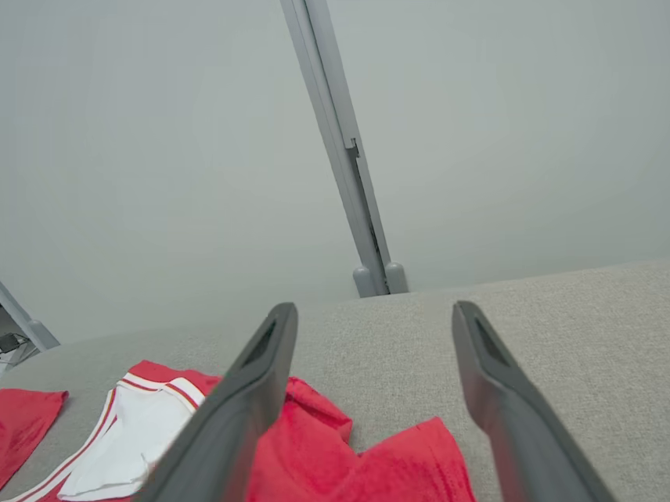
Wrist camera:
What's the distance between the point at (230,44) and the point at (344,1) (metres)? Roughly 0.203 metres.
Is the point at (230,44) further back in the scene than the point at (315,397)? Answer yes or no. Yes.
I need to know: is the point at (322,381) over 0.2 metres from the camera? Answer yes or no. Yes.
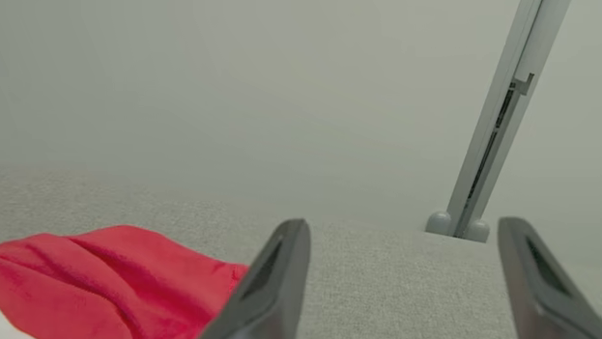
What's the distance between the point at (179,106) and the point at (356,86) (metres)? Roughly 0.263 metres.
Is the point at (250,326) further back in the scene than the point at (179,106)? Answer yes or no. No.
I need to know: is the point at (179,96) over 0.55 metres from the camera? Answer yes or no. Yes.
